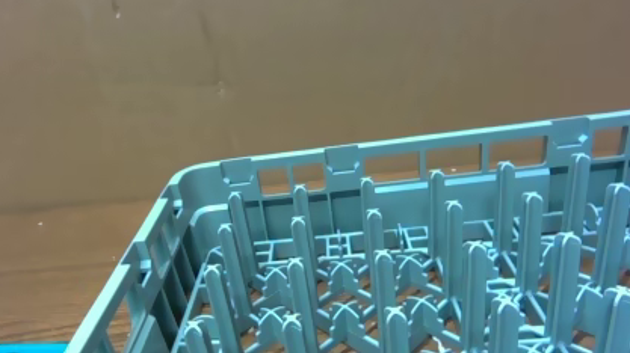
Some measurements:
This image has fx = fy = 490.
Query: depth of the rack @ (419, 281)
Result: I'd estimate 0.396 m.
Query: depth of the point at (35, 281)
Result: I'd estimate 0.486 m.
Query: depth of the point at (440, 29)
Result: I'd estimate 0.568 m.
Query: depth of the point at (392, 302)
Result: I'd estimate 0.303 m.
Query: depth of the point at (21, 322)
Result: I'd estimate 0.423 m.
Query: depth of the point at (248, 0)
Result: I'd estimate 0.559 m.
